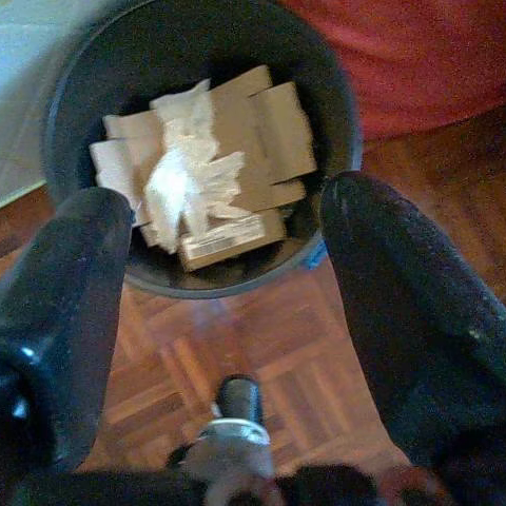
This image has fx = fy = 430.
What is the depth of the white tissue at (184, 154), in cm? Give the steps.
Actual span ≈ 14.5 cm
Edges: (162, 97), (208, 216)
Apparent span = sqrt((208 - 162)^2 + (216 - 97)^2) = 128 px
Depth = focal length * actual span / apparent span = 430 * 14.5 / 128 = 48.7 cm
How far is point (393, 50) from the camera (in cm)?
39.5
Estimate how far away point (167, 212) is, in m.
0.474
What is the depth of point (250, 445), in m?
0.350
